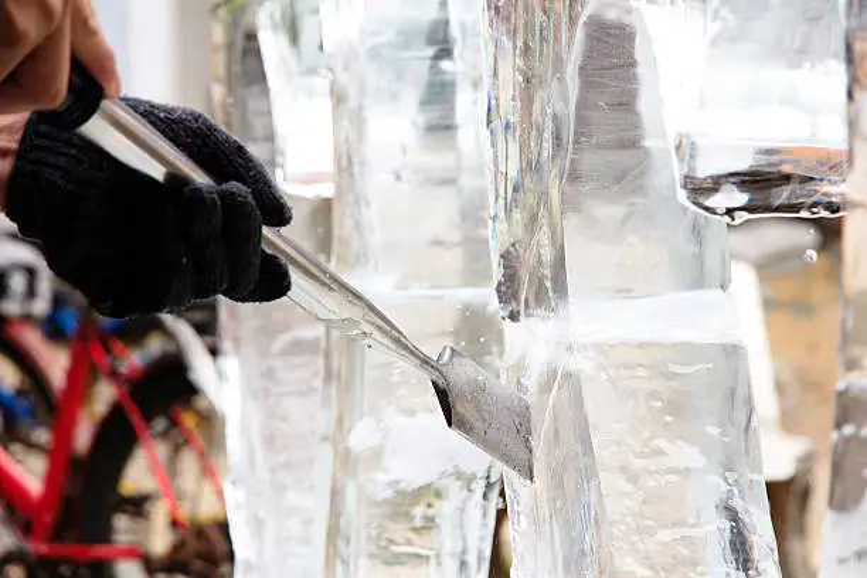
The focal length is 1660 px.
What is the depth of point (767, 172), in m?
0.775
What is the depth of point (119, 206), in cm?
68.5
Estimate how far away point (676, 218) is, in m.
0.838
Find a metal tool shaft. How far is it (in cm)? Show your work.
Pixel: (302, 262)
Opposite edges: (104, 104), (441, 378)
Size in the image = sqrt((441 - 104)**2 + (378 - 104)**2) = 434 px
Actual size ~ 20.0 cm
Distance = focal length * actual size / size in the image = 1660 * 20.0 / 434 = 76.5 cm
